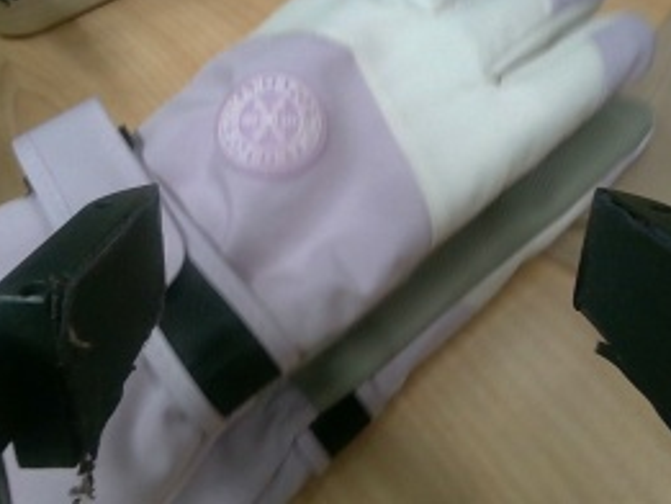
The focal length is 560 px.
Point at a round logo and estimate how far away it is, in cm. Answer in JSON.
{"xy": [273, 124], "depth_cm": 14.4}
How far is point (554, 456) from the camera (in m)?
0.155
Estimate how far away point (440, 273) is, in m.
0.169
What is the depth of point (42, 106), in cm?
27.4
